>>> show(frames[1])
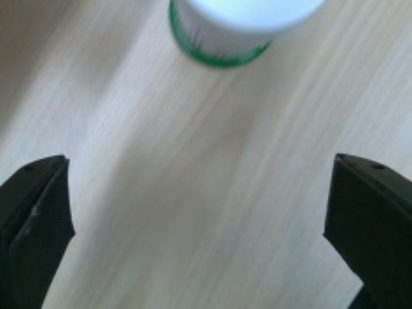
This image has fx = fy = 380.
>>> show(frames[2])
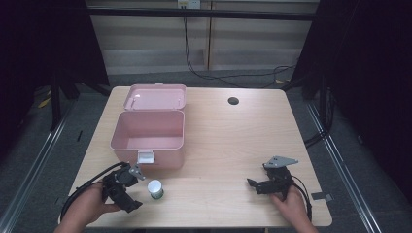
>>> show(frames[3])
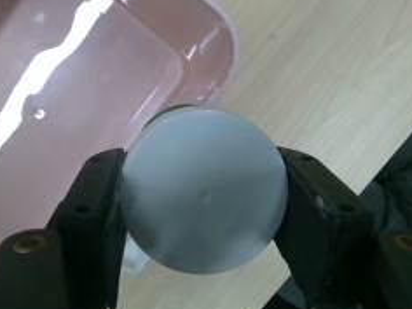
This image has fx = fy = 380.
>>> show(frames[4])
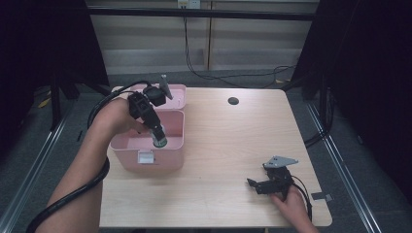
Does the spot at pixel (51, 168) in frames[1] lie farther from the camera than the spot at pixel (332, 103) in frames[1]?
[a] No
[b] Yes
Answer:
[a] No
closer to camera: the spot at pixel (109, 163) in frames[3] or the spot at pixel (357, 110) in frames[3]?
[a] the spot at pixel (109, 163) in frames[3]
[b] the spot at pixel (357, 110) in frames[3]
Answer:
[a] the spot at pixel (109, 163) in frames[3]
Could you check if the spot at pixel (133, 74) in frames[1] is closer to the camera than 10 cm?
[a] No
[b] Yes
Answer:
[a] No
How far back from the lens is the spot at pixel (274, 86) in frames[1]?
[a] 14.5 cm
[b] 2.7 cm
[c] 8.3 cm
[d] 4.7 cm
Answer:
[a] 14.5 cm
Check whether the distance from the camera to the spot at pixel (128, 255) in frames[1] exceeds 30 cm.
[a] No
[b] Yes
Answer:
[a] No
